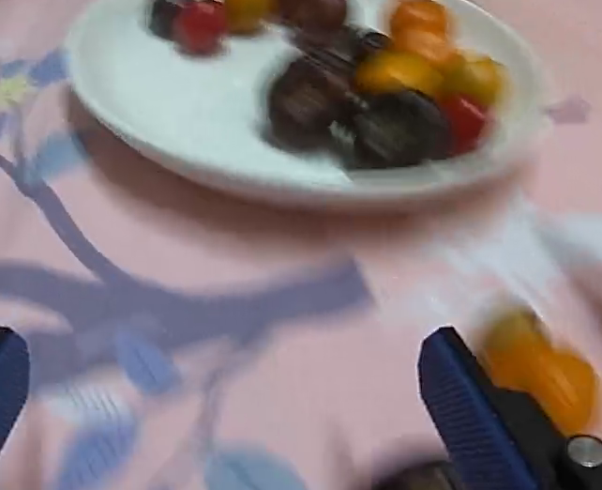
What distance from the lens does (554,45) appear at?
0.39 meters

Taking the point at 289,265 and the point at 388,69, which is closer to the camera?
the point at 289,265

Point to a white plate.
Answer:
[147, 127]

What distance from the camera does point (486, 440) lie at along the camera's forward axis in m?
0.09

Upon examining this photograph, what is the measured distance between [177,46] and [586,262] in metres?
0.25

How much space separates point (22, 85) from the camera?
0.948 ft

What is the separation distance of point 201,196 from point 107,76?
89 mm

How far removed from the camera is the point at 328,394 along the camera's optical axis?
0.602ft

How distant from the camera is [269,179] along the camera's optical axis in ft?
0.66

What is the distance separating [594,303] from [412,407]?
0.10 m

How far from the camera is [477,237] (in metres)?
0.24

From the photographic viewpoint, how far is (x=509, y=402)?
0.09m

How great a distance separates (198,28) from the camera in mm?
302

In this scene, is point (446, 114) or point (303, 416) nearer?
point (303, 416)

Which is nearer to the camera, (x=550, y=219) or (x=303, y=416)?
(x=303, y=416)

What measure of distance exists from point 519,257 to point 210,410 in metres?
0.14

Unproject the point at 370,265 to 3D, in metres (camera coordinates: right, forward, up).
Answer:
(0.027, 0.224, -0.008)

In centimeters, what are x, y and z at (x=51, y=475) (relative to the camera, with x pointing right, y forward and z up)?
(-7.1, 15.0, -7.1)

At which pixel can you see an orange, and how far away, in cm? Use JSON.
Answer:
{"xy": [541, 371], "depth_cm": 15.3}
